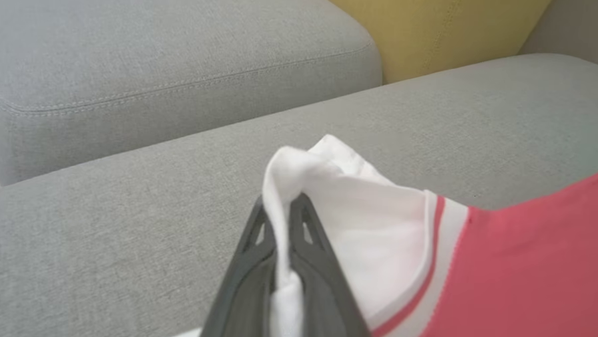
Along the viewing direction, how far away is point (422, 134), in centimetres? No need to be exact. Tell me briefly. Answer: The z-distance from the camera to point (422, 134) is 29 centimetres.
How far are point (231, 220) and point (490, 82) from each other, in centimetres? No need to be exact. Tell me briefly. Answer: Point (231, 220) and point (490, 82) sit about 36 centimetres from each other.
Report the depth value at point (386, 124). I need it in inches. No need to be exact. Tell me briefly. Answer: Point (386, 124) is at a depth of 12 inches.
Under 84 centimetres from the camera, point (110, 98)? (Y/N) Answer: Y
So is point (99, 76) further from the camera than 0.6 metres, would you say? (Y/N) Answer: N
